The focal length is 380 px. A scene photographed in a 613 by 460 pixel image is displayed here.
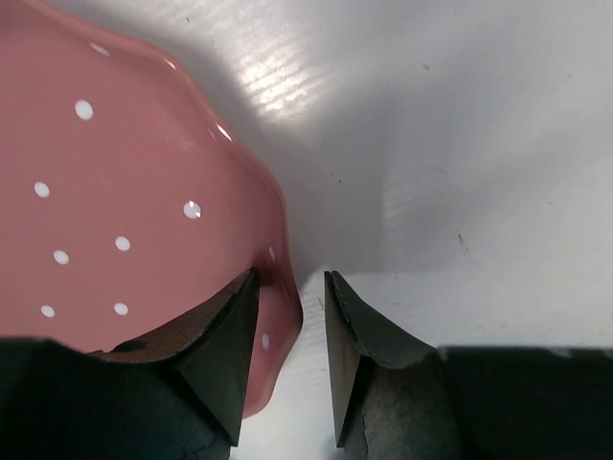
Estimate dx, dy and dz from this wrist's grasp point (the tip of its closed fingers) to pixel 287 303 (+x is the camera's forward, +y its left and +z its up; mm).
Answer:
(5, 1, -11)

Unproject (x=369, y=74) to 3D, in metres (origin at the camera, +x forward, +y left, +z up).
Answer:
(0.124, -0.021, 0.053)

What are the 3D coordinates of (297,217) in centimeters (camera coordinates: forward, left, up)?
(14.8, 0.3, 0.6)

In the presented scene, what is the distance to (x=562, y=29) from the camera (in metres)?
0.114

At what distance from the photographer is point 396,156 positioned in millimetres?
134

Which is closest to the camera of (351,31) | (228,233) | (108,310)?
(351,31)

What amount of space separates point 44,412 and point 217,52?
11.9 centimetres

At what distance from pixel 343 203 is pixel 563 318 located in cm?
10.5

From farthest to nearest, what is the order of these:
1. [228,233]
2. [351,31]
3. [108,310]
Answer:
[108,310] → [228,233] → [351,31]

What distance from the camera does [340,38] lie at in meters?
0.121

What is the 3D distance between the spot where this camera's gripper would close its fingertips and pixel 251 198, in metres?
0.035

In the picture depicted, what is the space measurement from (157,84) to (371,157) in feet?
0.255

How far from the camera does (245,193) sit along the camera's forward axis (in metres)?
0.138

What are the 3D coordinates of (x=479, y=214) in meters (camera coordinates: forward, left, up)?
(0.140, -0.065, 0.007)

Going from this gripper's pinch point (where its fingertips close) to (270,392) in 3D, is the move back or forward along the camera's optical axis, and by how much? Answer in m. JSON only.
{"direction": "forward", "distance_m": 0.024}

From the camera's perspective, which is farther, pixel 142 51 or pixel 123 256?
pixel 123 256

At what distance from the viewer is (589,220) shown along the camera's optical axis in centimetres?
13.7

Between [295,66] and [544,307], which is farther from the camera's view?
[544,307]

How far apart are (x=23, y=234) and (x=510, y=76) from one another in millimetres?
194

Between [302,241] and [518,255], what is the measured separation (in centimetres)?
8.5

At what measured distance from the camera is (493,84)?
0.122m

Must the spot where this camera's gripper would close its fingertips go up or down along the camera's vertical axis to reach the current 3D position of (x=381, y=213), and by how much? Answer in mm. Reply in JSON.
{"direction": "up", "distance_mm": 25}

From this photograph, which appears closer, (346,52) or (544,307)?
(346,52)

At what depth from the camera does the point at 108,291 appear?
16.2cm

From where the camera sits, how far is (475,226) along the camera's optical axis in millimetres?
142

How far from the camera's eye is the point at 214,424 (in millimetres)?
88

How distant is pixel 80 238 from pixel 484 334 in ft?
0.575
